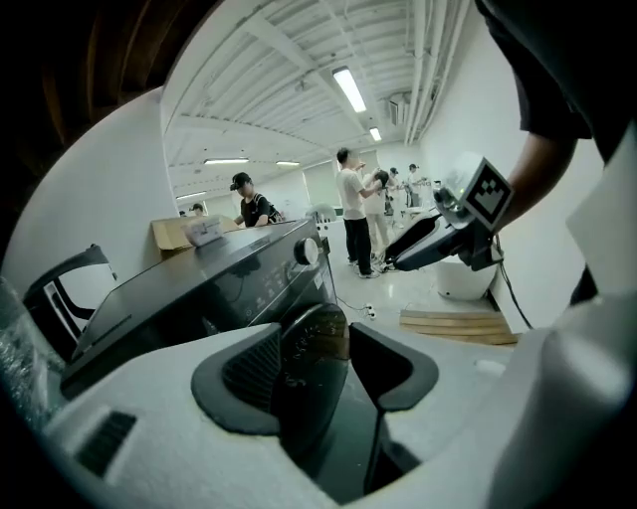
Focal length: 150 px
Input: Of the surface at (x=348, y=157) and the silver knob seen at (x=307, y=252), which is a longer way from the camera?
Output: The surface at (x=348, y=157).
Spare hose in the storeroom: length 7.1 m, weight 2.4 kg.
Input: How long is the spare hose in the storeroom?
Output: 7.1 m
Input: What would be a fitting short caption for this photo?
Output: Gripper's view of a busy workroom
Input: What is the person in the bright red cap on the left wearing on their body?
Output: The cap is black, not red, and the person is wearing a dark top.
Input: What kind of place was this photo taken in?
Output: It was taken indoors, in a bright room with white walls and a white ceiling.
